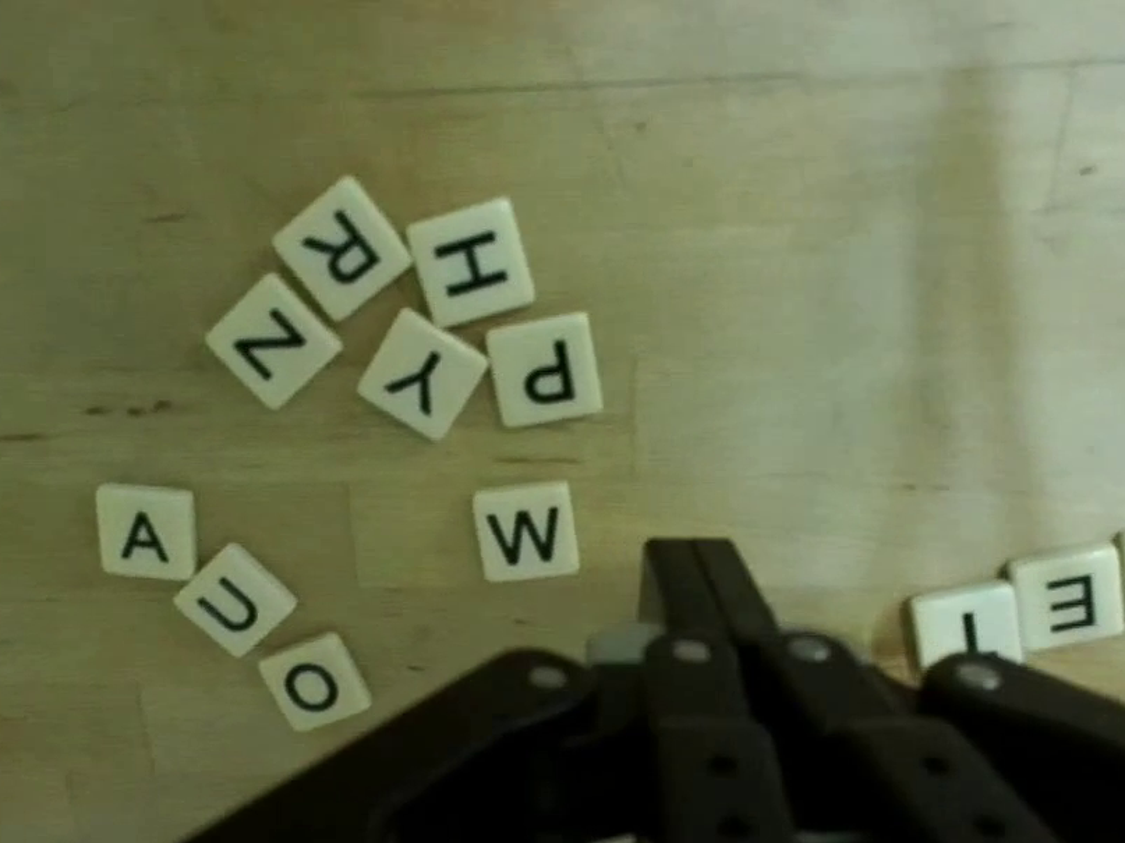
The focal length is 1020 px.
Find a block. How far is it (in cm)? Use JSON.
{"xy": [340, 248], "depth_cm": 18.0}
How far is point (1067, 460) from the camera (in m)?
0.187
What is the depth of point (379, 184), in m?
0.179
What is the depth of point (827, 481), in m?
0.193
